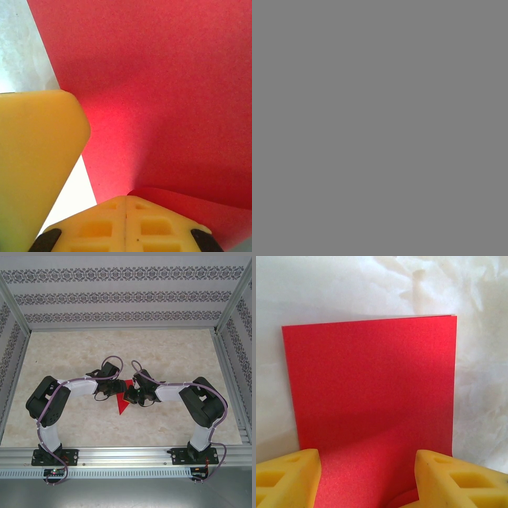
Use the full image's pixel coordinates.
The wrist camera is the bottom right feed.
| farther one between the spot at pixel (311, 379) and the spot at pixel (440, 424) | The spot at pixel (440, 424) |
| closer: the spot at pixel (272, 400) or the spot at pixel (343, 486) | The spot at pixel (272, 400) |
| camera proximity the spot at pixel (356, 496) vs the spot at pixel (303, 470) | The spot at pixel (303, 470) |
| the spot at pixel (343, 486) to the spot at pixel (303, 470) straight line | 3.6 cm |
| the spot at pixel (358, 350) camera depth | 9.2 cm |
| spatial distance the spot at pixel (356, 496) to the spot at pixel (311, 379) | 6.7 cm |
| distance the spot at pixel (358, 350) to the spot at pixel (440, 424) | 7.4 cm |
